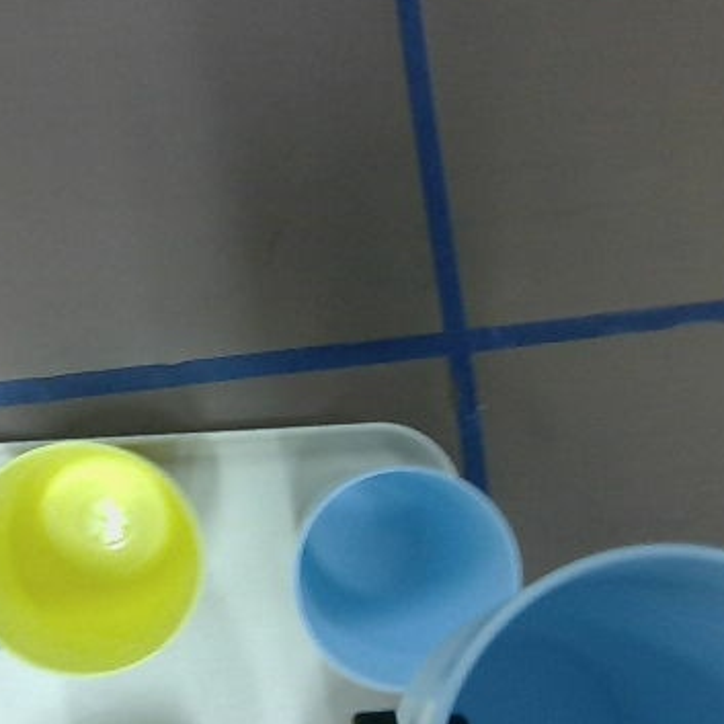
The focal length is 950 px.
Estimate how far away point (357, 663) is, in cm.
31.8
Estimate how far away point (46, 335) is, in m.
0.38
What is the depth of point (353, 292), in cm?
39.0
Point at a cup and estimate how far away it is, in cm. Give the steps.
Location: (78, 546)
Edge pixels: (81, 441), (81, 673)
Apparent span = 673 - 441 = 232 px
Actual span ≈ 8.2 cm
Depth = focal length × actual span / apparent span = 950 × 8.2 / 232 = 33.6 cm
